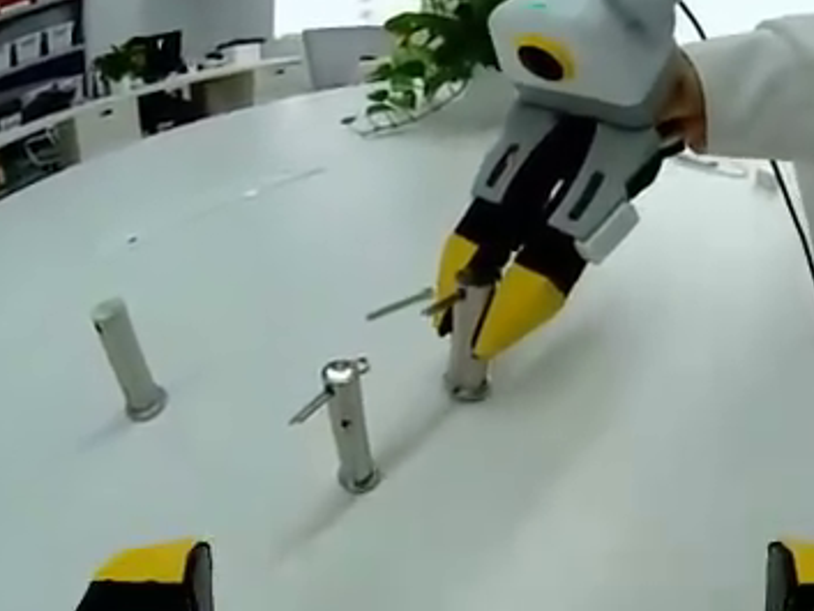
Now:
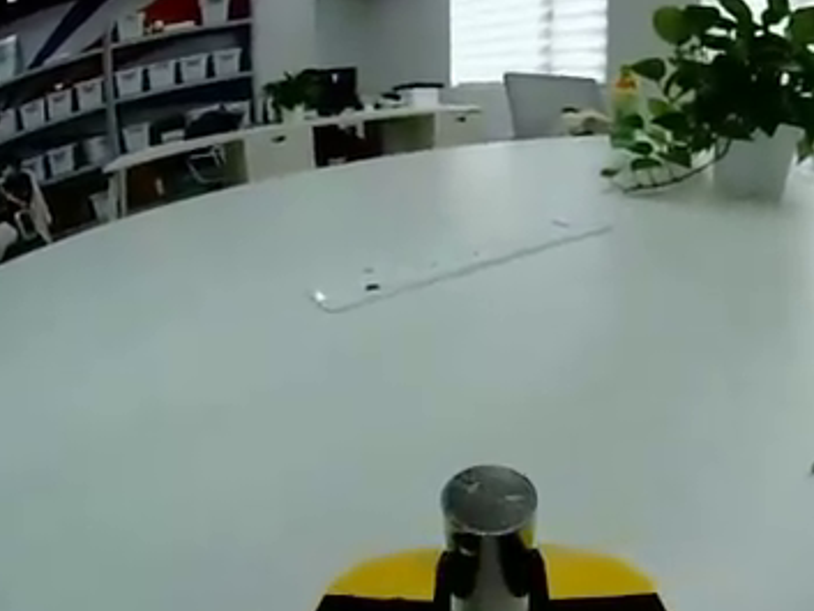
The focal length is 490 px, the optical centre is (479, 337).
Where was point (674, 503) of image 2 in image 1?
[261, 337]
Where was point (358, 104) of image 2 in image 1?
[182, 67]
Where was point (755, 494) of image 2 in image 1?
[319, 330]
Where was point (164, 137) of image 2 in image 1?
[2, 123]
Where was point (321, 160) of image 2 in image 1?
[149, 127]
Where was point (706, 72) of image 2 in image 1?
[447, 22]
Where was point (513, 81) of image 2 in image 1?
[311, 37]
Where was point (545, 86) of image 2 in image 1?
[344, 38]
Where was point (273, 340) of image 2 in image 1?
[71, 284]
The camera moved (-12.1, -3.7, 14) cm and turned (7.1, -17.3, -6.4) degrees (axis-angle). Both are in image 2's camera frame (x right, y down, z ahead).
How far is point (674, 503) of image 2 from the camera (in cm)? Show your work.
Same point in image 1: (261, 337)
Lens distortion: too large to triangulate
Depth ≈ 16.9 cm
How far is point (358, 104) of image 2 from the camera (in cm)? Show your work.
Same point in image 1: (182, 67)
Lens distortion: too large to triangulate
Depth ≈ 334.2 cm
